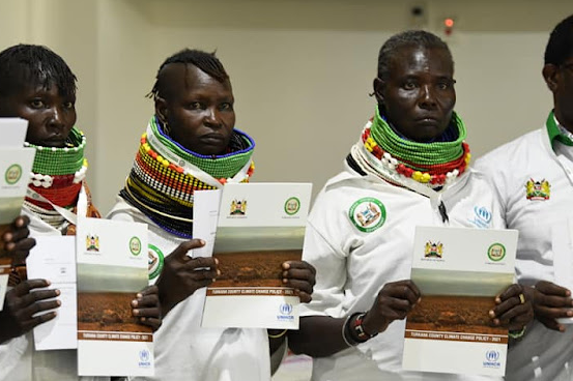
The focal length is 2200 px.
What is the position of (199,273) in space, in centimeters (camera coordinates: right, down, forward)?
(-22, 21, 544)

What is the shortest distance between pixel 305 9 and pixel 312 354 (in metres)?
6.09

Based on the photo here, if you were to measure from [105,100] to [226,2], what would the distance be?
1.05 meters

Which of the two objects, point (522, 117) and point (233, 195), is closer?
point (233, 195)

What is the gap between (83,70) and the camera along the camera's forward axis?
11638 mm

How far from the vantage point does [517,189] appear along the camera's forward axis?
21.6ft

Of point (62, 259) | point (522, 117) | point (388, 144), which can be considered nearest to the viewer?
point (62, 259)

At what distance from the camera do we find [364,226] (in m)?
6.11

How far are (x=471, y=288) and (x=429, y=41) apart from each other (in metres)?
0.91

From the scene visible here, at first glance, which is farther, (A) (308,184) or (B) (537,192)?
(B) (537,192)

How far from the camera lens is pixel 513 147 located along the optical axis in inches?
269

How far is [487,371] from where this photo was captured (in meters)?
5.79

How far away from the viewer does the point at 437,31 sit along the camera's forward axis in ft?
38.1

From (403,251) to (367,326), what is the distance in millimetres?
318

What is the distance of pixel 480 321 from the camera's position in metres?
5.82

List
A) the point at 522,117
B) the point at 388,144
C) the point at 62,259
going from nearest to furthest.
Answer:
the point at 62,259, the point at 388,144, the point at 522,117

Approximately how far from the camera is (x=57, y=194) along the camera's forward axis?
17.2ft

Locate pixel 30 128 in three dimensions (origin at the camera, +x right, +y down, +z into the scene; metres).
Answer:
(-0.62, -0.15, 5.30)

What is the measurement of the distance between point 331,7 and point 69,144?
22.0 feet

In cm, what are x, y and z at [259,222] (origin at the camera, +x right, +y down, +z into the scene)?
(-7, 8, 553)

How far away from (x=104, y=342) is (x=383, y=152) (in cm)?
134

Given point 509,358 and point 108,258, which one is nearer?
point 108,258

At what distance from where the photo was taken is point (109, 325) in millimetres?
5186
